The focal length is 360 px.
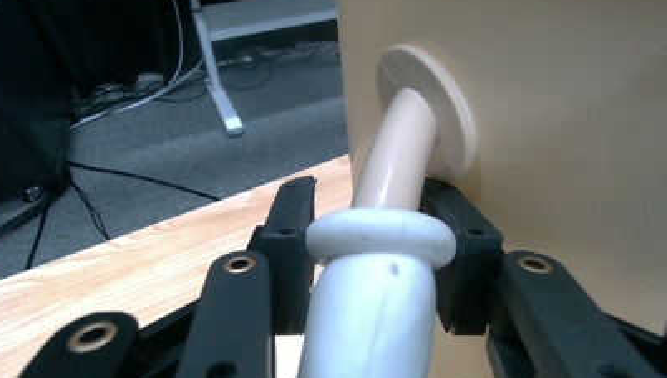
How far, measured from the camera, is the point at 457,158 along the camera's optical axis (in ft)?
0.310

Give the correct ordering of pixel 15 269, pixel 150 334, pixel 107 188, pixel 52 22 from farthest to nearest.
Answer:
pixel 52 22 → pixel 107 188 → pixel 15 269 → pixel 150 334

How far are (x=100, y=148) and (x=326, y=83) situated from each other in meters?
1.023

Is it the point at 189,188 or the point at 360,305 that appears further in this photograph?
the point at 189,188

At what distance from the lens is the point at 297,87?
5.740 ft

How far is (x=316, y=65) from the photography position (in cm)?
190.5

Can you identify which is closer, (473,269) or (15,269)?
(473,269)

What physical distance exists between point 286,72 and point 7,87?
112.7 cm

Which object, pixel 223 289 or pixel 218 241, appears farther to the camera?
pixel 218 241

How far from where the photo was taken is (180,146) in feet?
4.673

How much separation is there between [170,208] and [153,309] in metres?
0.993

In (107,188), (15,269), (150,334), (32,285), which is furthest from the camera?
(107,188)

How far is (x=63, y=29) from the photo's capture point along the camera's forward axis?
59.51 inches

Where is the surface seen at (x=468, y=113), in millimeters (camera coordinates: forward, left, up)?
(90, -34, 19)

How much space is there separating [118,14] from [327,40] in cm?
106.8

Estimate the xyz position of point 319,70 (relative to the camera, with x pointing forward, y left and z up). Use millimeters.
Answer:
(1866, 74, 616)

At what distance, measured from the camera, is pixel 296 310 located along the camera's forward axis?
0.078 meters

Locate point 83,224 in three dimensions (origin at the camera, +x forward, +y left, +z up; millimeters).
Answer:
(1145, 806, -115)

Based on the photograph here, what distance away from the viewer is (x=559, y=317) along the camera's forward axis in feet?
0.190

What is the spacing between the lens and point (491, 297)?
0.076 metres

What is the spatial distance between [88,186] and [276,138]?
0.699 metres

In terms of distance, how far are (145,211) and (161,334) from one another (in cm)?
127.1

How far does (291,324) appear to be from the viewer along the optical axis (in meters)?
0.078
